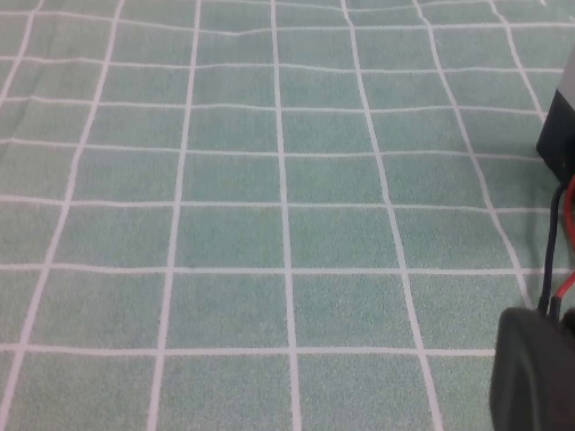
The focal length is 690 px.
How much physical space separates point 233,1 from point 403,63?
0.407 feet

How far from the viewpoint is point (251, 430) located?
22.9 centimetres

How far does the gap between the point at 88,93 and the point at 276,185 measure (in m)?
0.121

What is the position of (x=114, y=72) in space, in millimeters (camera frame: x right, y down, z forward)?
(-96, -79, 382)

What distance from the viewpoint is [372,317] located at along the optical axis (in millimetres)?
265

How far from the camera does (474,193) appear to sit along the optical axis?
322mm

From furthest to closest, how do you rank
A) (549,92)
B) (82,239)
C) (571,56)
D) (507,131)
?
(549,92), (507,131), (571,56), (82,239)

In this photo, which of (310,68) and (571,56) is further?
(310,68)

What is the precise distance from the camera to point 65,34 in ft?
1.340

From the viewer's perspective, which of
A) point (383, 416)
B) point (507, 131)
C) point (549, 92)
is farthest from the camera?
point (549, 92)

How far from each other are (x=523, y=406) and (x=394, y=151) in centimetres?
25.4

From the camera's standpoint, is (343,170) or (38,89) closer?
(343,170)

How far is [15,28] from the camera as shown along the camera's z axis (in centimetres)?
41.1

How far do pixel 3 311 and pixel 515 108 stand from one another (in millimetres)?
273

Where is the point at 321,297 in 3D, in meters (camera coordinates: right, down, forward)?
(0.013, 0.032, 0.271)

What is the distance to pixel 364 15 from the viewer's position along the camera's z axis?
446mm

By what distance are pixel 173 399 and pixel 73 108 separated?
182 millimetres

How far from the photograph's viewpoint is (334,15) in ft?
1.457

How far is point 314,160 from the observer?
0.335 meters

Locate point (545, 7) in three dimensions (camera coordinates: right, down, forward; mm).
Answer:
(173, -140, 466)

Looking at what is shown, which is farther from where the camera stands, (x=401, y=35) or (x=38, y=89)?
(x=401, y=35)

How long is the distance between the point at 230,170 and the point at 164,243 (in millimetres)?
56

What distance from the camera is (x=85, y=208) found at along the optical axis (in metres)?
0.302
